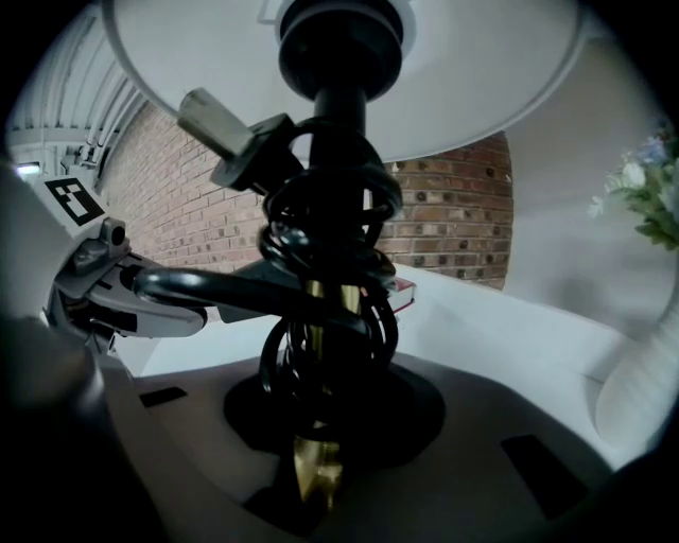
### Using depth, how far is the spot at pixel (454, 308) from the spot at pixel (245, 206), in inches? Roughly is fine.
31 inches

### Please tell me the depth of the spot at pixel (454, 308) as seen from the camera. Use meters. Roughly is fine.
0.26 meters

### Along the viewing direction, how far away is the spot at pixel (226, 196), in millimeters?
605 millimeters

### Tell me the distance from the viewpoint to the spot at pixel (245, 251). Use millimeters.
672 millimeters

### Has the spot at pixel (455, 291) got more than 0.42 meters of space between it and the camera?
no

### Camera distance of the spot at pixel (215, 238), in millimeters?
677 millimeters

